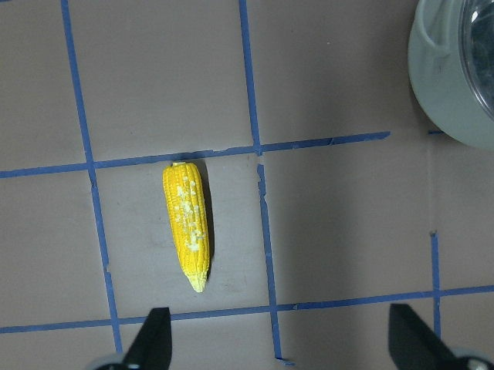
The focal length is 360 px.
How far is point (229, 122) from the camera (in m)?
0.495
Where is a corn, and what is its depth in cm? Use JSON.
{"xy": [182, 186], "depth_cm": 46.1}
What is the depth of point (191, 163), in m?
0.477
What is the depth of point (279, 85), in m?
0.487
